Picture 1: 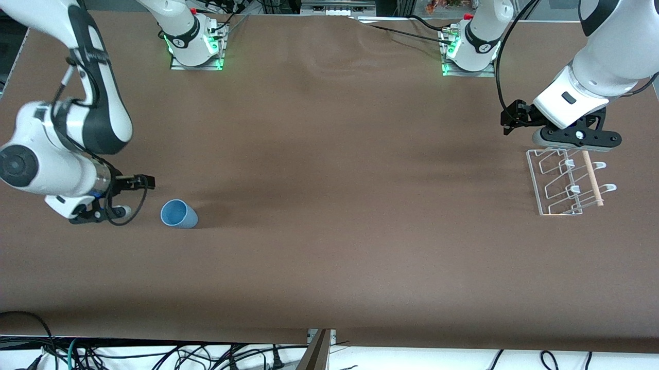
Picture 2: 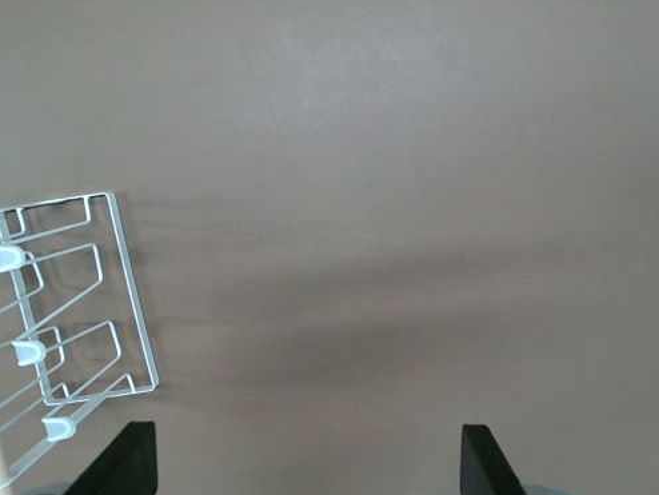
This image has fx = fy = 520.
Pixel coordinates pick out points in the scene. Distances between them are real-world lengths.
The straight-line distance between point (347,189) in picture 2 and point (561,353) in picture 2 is 11.4 inches.
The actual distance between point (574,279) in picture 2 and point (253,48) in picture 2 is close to 16.0 inches.
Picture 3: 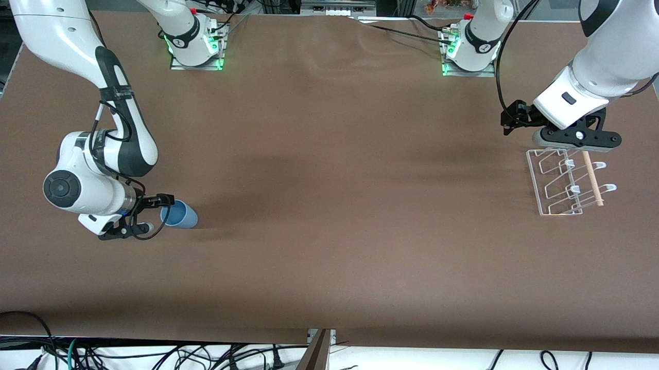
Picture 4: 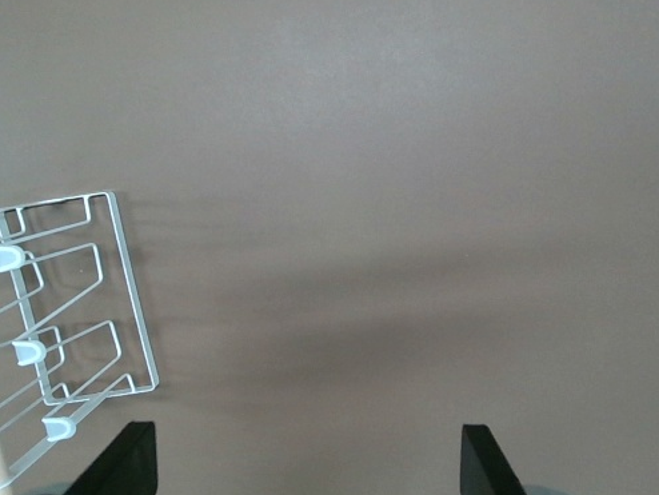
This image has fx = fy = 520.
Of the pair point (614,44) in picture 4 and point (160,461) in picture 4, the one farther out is point (160,461) in picture 4.
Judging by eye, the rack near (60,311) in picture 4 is 22.0 inches from the camera.
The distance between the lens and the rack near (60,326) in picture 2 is 23.2 inches.
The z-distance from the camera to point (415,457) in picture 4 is 23.1 inches.
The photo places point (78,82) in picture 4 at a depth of 21.1 inches.
